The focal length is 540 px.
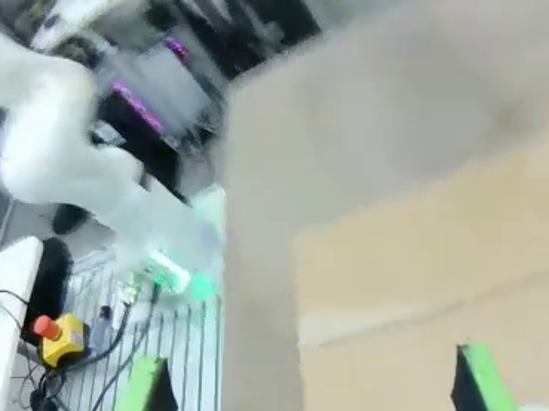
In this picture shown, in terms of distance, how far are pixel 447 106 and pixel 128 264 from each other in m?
0.555

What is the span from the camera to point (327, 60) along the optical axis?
82.3 cm

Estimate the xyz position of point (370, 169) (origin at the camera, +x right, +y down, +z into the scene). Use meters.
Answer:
(0.115, -0.043, 0.638)

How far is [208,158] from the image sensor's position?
2.373 m

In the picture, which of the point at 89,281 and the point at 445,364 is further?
the point at 89,281

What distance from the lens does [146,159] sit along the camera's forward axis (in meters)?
2.185

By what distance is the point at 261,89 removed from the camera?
0.869 metres

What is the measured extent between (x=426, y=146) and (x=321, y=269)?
0.259 meters

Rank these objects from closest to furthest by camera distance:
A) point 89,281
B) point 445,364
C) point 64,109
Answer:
point 445,364
point 64,109
point 89,281

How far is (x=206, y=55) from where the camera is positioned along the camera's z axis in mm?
2264

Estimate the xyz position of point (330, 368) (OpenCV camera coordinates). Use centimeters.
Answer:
(4.1, 12.1, 38.4)

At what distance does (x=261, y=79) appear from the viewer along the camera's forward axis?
2.923 feet

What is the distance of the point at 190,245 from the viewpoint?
863 millimetres

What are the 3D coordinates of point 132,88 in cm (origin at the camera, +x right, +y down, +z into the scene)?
(-62.7, -51.8, 227.9)

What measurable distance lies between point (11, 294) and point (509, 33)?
0.961m

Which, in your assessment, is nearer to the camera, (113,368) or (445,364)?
(445,364)

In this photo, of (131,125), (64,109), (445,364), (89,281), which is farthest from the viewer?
(131,125)

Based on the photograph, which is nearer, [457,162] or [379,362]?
[379,362]

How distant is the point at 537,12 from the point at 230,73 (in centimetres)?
177.9

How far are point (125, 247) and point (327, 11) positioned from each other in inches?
62.30

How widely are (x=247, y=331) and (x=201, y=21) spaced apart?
1.905 metres

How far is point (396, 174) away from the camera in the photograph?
0.611m

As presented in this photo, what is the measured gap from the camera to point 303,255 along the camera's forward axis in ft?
1.487
